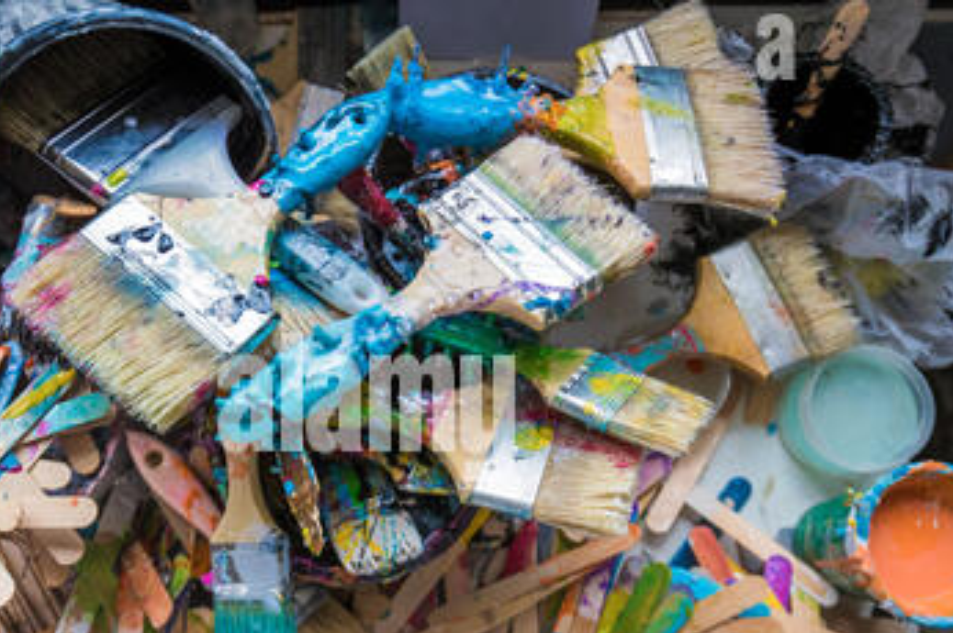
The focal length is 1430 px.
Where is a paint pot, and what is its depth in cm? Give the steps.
Position in the image: (857, 414)
Edge pixels: (780, 427), (932, 400)
Apparent size = √((932 − 780)² + (427 − 400)²) = 154 px
Actual size ≈ 8.4 cm
Depth = focal length × actual size ÷ apparent size = 1430 × 8.4 ÷ 154 = 78.0 cm
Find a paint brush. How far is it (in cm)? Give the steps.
Position in the image: (469, 265)
Edge pixels: (221, 419), (601, 194)
Apparent size = √((601 − 221)² + (419 − 194)²) = 442 px
Actual size ≈ 19.2 cm
Depth = focal length × actual size ÷ apparent size = 1430 × 19.2 ÷ 442 = 62.1 cm
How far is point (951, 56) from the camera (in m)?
0.82
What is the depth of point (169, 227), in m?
0.61
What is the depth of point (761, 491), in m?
0.79
